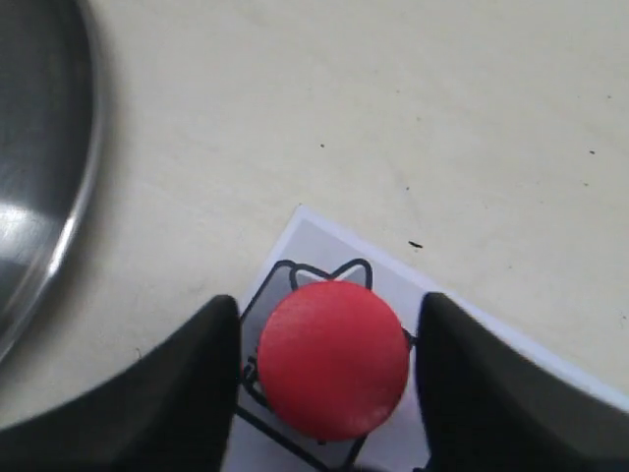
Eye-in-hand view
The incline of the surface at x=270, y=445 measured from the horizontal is 1°.
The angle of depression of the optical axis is 75°.
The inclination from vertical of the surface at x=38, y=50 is 83°.
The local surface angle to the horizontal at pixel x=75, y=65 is 30°.
